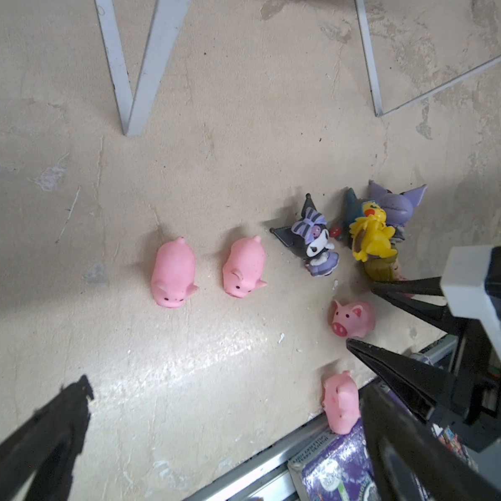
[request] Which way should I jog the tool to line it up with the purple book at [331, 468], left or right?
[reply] Right
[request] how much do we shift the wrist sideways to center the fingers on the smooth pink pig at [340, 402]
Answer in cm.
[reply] Right: 10.6cm
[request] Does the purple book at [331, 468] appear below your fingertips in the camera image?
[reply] Yes
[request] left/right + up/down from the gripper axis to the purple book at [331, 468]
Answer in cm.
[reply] Right: 9.8cm and down: 19.7cm
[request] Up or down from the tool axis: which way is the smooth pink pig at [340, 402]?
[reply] Down
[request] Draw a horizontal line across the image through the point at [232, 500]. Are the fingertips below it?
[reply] No
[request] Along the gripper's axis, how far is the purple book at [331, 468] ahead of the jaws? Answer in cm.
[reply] 7.8cm
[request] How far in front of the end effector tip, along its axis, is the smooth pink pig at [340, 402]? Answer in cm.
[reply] 10.4cm
